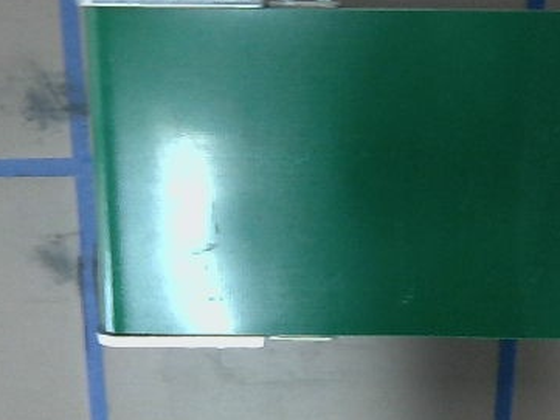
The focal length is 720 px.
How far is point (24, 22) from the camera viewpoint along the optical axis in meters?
0.397

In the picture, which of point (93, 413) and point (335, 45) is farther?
point (93, 413)

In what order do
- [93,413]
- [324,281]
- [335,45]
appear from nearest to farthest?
[335,45]
[324,281]
[93,413]

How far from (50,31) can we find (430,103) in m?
0.208

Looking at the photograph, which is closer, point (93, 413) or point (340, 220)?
point (340, 220)

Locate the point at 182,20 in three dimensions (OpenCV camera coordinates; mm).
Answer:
(-42, -82, 321)

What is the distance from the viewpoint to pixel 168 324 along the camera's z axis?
349 millimetres

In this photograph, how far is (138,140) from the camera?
1.099 feet

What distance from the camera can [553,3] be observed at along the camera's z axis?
1.201 ft

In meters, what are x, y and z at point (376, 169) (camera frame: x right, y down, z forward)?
(0.044, -0.019, 0.329)

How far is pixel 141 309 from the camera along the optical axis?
34.9cm

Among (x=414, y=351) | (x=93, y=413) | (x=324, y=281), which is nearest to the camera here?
(x=324, y=281)

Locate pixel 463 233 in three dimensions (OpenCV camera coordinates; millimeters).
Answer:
(86, 11, 331)

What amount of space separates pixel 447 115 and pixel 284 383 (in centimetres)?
19.3

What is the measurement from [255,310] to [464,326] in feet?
0.331

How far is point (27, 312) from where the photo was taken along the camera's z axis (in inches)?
16.94

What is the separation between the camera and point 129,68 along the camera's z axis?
328 millimetres

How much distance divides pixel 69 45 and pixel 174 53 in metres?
0.099

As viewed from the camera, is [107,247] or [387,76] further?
[107,247]

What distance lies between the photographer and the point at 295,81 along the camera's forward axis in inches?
12.77

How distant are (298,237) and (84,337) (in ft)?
0.544

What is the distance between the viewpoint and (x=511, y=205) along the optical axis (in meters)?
0.326

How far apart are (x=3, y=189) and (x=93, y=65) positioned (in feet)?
0.407
